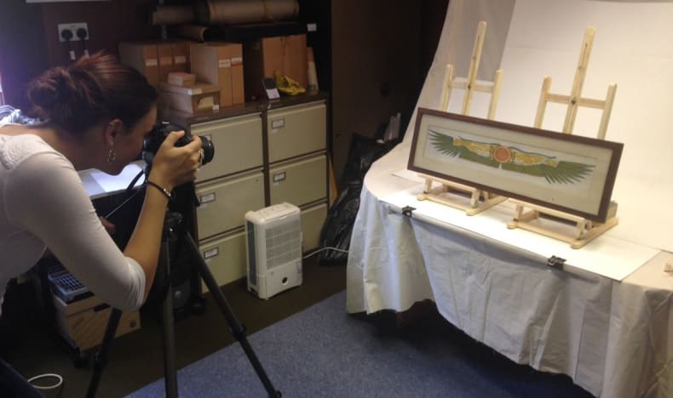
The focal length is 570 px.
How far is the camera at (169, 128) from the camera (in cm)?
141.2
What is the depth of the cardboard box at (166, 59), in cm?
275.2
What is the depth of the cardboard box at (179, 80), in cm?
266.4
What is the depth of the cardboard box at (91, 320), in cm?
237.3
